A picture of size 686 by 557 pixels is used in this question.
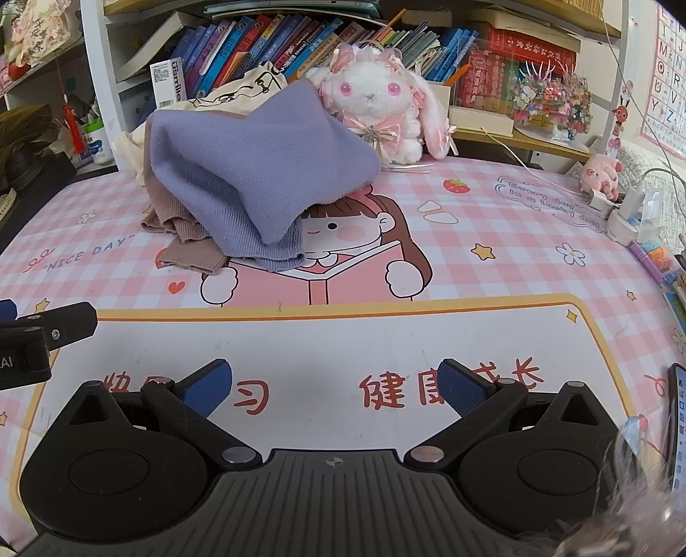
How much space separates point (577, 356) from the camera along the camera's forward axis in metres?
0.205

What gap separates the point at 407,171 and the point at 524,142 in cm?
25.9

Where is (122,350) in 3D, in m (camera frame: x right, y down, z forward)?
(-0.173, 0.053, 0.219)

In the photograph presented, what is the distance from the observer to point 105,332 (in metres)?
0.232

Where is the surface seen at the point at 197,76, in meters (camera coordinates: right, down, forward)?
(-0.247, -0.381, 0.452)

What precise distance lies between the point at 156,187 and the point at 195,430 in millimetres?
331

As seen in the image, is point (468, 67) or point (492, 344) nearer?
point (492, 344)

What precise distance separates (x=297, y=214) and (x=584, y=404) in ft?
0.789

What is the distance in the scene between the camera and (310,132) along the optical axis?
285 mm

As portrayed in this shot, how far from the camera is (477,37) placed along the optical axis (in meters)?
0.388

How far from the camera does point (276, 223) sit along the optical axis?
26.3 centimetres

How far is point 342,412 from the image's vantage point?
19.1 centimetres

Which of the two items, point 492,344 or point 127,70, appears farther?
point 127,70

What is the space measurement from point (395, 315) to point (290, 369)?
0.091 meters

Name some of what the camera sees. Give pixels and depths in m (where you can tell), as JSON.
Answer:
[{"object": "white plush rabbit", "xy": [373, 107], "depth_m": 0.370}, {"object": "phone", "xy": [678, 429]}, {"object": "small pink pig toy", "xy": [600, 176]}]

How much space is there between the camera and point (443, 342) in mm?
225

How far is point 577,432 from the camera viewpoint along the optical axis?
5.1 cm

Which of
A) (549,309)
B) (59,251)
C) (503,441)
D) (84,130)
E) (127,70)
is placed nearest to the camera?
(503,441)
